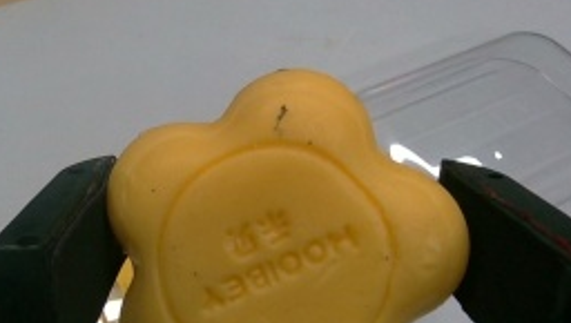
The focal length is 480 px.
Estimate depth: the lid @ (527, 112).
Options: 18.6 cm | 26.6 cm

26.6 cm

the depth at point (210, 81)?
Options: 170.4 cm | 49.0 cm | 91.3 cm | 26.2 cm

26.2 cm

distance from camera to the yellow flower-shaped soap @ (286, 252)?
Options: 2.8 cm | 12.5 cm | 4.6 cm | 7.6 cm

7.6 cm

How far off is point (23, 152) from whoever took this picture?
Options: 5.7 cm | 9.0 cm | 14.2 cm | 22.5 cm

22.5 cm

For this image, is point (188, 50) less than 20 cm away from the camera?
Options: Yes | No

No

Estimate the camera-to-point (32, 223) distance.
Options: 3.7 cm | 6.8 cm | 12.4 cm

6.8 cm

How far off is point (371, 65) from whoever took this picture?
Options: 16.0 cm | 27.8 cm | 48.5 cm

27.8 cm

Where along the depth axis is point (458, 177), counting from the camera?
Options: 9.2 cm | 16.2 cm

9.2 cm

